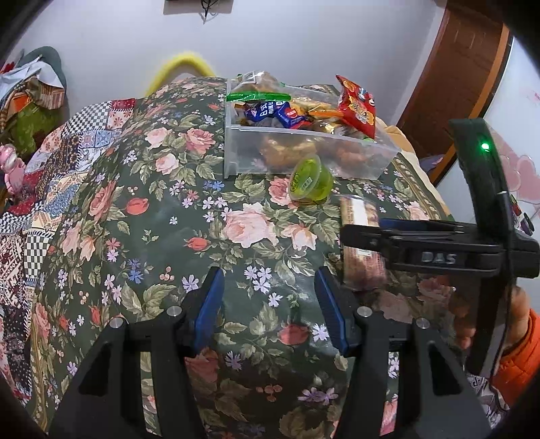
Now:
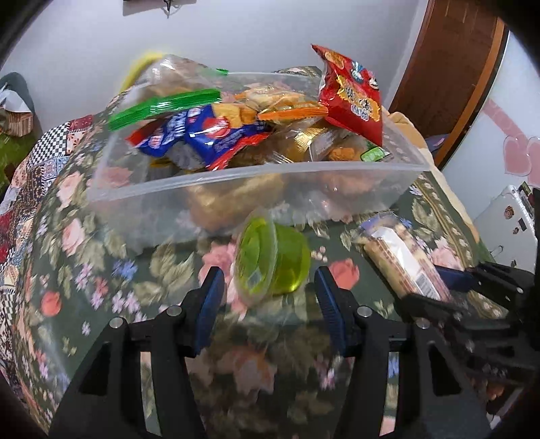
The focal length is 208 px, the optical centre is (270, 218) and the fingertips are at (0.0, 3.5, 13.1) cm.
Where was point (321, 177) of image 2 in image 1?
[337, 151]
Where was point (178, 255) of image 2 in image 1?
[254, 180]
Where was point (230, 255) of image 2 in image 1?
[285, 183]
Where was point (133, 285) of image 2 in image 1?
[222, 193]
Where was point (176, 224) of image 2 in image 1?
[252, 165]
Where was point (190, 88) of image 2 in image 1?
[271, 90]
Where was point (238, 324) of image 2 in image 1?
[293, 213]
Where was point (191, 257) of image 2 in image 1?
[263, 181]
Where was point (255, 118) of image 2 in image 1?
[305, 113]
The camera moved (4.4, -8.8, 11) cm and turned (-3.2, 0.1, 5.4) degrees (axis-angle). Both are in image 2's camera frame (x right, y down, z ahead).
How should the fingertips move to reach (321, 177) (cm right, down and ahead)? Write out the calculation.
In image 1: (337, 151)
Lens distortion: too large to triangulate
Estimated depth ≈ 11.7 cm
Right of the camera = (x − centre x) × depth / focal length = (321 − 270) × 11.7 / 208 = 2.9 cm
Down from the camera = (y − centre y) × depth / focal length = (177 − 218) × 11.7 / 208 = -2.3 cm
From the fingertips = (right, down, depth) − fingertips = (2.9, -2.3, 11.7) − (0.0, 3.5, 13.1) = (2.9, -5.8, -1.4) cm
Between the fingers? no
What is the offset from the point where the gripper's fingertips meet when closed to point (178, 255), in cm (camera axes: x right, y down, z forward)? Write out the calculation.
In image 1: (254, 180)
Lens distortion: small
With the camera's turn undone = (254, 180) rotated by (3.2, -0.1, -5.4) degrees = (249, 170)
Disparity in y = 170 − 255 = -85 px
Pixels from centre = 170 − 218 = -48 px
Depth = (focal length × move down − pixels from centre × move ahead) / disparity = (208 × (-8.8) − (-48) × 11) / (-85) = (-1830.4 − (-528)) / (-85) = -1302.4 / (-85) = 15.3 cm
Right of the camera ≈ -7.4 cm
Down from the camera ≈ 3.0 cm
From the fingertips = (right, down, depth) − fingertips = (-7.4, 3.0, 15.3) − (0.0, 3.5, 13.1) = (-7.4, -0.5, 2.2) cm
Between the fingers? no
